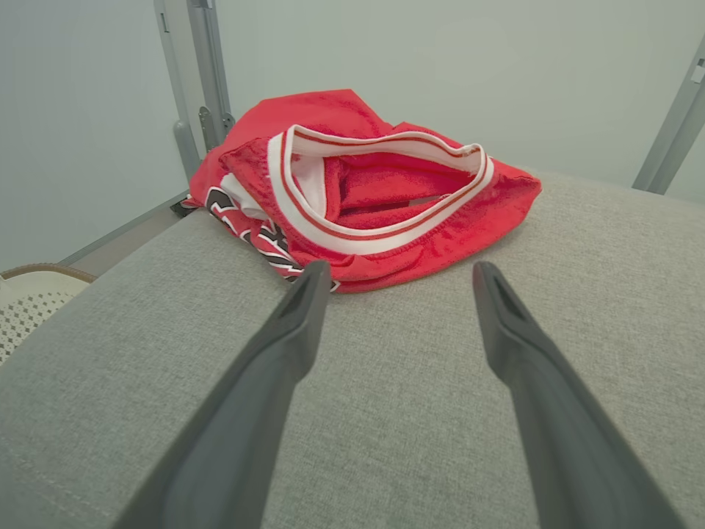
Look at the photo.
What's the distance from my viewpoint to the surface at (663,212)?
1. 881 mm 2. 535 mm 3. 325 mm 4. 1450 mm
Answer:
3
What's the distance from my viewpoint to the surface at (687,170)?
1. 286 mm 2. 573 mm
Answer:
2
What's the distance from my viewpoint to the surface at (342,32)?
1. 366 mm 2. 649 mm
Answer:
2
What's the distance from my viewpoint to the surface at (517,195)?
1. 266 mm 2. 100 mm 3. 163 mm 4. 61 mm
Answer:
1
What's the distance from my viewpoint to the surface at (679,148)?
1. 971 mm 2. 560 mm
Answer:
2
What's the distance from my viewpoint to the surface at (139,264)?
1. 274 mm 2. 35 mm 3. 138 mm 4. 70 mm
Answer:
1
